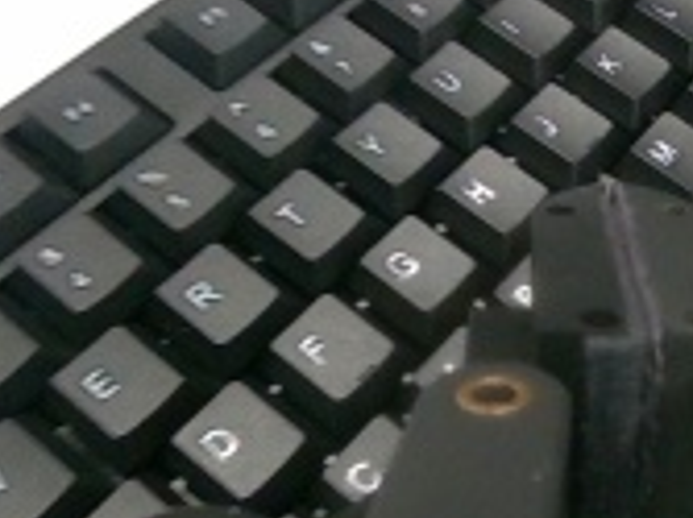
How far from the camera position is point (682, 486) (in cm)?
8.3

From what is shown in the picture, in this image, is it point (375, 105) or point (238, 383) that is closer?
point (238, 383)

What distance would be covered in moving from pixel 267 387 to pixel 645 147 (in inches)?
2.93

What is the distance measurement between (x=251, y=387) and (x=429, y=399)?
6.0 centimetres

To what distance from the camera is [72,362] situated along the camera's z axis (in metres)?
0.137

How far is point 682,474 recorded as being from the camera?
83mm

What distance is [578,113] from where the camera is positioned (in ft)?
0.507

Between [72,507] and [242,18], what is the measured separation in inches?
3.49

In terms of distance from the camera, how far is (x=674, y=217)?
0.333 feet

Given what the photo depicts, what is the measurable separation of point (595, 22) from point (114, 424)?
11.0 cm

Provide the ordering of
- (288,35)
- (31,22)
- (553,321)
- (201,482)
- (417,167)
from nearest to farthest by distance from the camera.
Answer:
1. (553,321)
2. (201,482)
3. (417,167)
4. (288,35)
5. (31,22)

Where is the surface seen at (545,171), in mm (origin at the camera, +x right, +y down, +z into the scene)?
(34, -15, 152)

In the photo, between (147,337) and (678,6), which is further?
(678,6)

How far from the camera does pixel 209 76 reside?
0.168 m

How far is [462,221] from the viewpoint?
14.7cm

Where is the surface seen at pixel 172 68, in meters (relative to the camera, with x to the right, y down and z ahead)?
(-0.029, -0.033, 0.170)

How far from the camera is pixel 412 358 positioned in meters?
0.137

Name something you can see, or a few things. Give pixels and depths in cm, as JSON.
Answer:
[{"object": "letter keys", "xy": [305, 225], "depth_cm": 14.6}]
